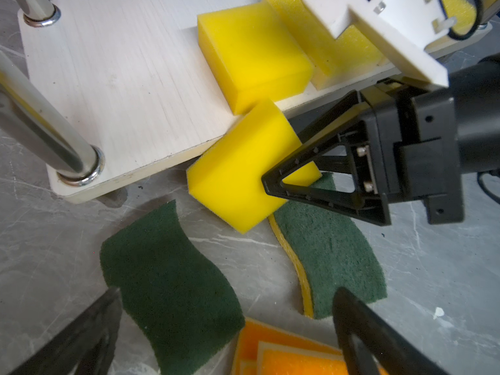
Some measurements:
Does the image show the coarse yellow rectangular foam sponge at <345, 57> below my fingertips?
No.
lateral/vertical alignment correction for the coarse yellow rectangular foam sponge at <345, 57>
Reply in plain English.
10.8 cm to the right and 8.9 cm up in the gripper's own frame.
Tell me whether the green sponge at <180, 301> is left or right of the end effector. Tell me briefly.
The green sponge at <180, 301>? left.
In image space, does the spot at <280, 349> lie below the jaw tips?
Yes.
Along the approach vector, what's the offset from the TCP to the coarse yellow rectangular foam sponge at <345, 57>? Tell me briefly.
15.8 cm along the approach axis.
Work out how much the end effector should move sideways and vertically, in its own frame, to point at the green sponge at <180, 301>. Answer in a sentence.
The in-plane displacement from the gripper axis to the green sponge at <180, 301> amounts to 3.4 cm to the left and 6.4 cm down.
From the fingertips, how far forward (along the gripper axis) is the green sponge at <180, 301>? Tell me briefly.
Close to 4.6 cm.
